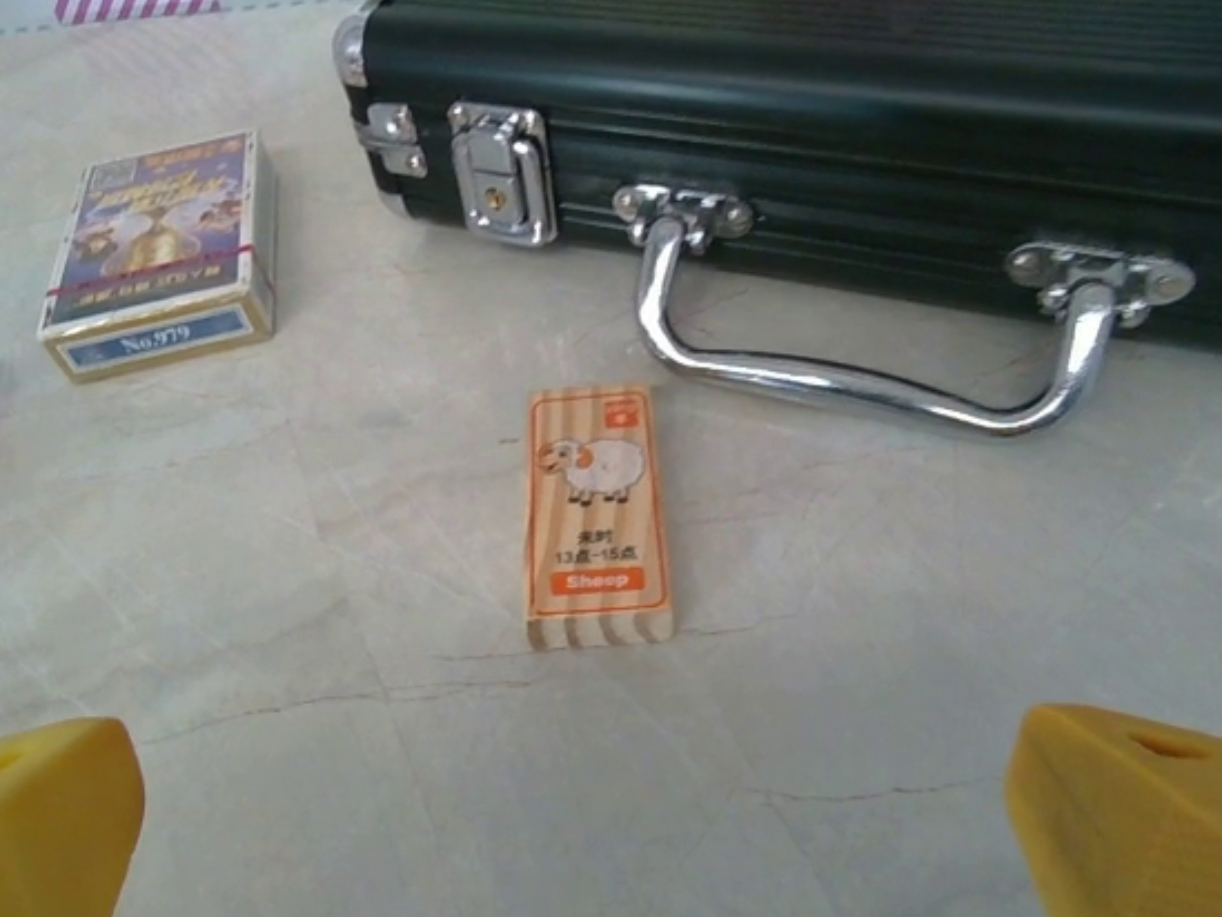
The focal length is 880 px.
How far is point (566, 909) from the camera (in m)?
0.148
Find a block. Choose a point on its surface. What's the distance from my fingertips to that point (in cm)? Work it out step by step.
Where the fingertips would meet: at (571, 762), depth ≈ 9.3 cm
Block: at (597, 519), depth ≈ 18.2 cm
Ahead = object depth - fingertip depth = 18.2 - 9.3 = 8.9 cm
Right of the fingertips ≈ 0.7 cm
Down from the fingertips ≈ -1.7 cm
Straight-line distance = sqrt(ahead^2 + right^2 + down^2) = sqrt(8.9^2 + 0.7^2 + (-1.7)^2) = 9.1 cm
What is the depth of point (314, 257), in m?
0.274
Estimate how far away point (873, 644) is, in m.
0.172
